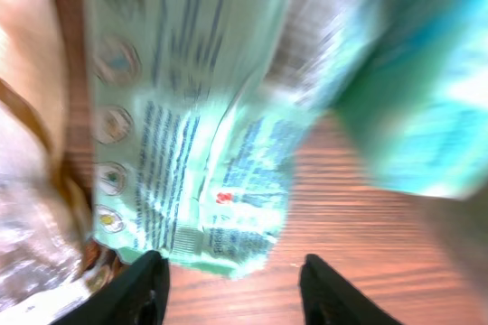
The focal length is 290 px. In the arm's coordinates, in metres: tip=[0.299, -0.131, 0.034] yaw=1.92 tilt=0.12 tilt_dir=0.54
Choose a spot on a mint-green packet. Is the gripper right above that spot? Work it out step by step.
Mint-green packet: pixel (427, 104)
Where the gripper would land: (227, 221)
Error right in the image ≈ 0.041 m
Error up in the image ≈ 0.058 m
Image right, in the arm's axes = (cos(yaw), sin(yaw)) = (cos(1.92), sin(1.92)) = (-0.342, 0.940)
Image up, in the arm's axes = (-sin(yaw), cos(yaw)) = (-0.940, -0.342)
Move = error right * image right + error up * image up = 0.041 * (-0.342, 0.940) + 0.058 * (-0.940, -0.342) = (-0.069, 0.019) m
Goal = tip + move = (0.299, -0.131) + (-0.069, 0.019) = (0.230, -0.112) m
Distance to move = sqrt((-0.069)^2 + 0.019^2) = 0.072 m
Lined up (within 0.02 m)? 0.072 >= 0.02, so no
